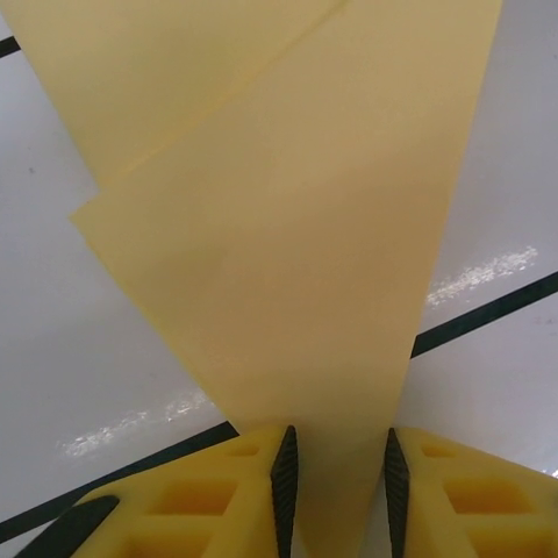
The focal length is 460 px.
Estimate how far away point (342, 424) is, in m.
0.101
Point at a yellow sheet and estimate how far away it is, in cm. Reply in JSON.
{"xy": [273, 238], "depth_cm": 10.5}
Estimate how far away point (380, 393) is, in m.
0.101
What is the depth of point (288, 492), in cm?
8.4
